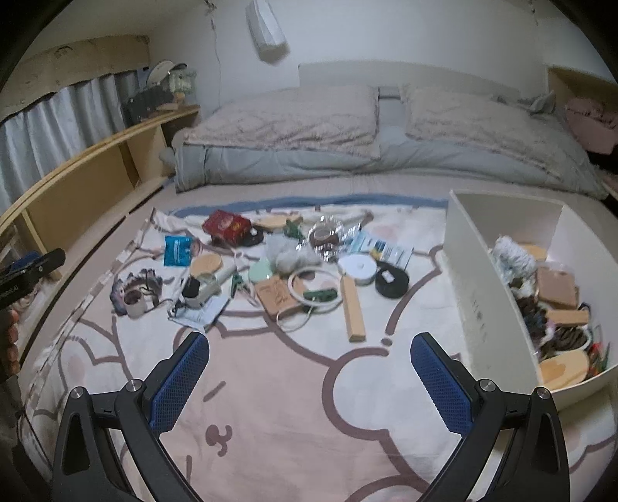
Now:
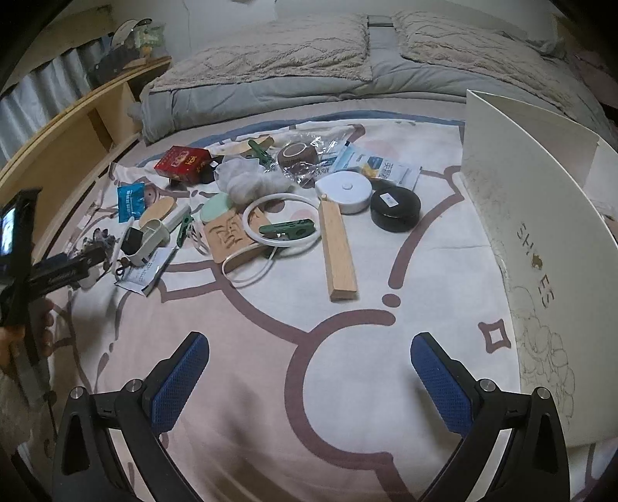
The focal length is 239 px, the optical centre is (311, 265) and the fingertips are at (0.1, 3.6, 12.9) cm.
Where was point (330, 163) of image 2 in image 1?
[348, 244]
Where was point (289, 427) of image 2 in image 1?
[325, 416]
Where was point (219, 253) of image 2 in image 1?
[272, 307]
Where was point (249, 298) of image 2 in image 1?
[294, 338]
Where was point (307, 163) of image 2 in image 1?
[332, 245]
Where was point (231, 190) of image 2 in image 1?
[279, 262]
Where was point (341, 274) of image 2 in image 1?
[356, 324]
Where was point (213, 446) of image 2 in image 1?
[272, 434]
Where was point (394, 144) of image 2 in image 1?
[394, 229]
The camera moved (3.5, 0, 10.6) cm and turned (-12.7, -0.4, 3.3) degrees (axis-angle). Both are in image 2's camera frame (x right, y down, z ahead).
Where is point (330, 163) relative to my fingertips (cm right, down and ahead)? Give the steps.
Same point in image 1: (348, 244)
Lens distortion: too large to triangulate
Estimated depth ≈ 25.5 cm
Right of the camera ≈ 2.2 cm
Down from the camera ≈ -11.7 cm
From the fingertips = (right, down, depth) - fingertips = (2.2, -11.7, 25.5) - (0.1, 3.6, 12.9) = (2.1, -15.3, 12.6) cm
Would the fingertips close on that exact spot? no
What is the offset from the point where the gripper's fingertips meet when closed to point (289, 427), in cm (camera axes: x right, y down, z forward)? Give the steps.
Same point in image 1: (325, 416)
Lens distortion: significant, but it mostly cancels in the depth
Corrected for the turn = (325, 416) rotated by (12.7, 0.4, -3.3) degrees = (332, 349)
Parallax in y = 349 - 427 = -78 px
Pixels from centre = 349 - 265 = 84 px
Depth = (focal length · move down - pixels from centre · move ahead) / parallax = (239 · 0 - 84 · 10.6) / (-78) = (0 - 890.4) / (-78) = -890.4 / (-78) = 11.4 cm
Right of the camera ≈ -1.2 cm
Down from the camera ≈ 9.3 cm
From the fingertips = (right, down, depth) - fingertips = (-1.2, 9.3, 11.4) - (0.1, 3.6, 12.9) = (-1.3, 5.7, -1.5) cm
Would the fingertips close on that exact spot? no
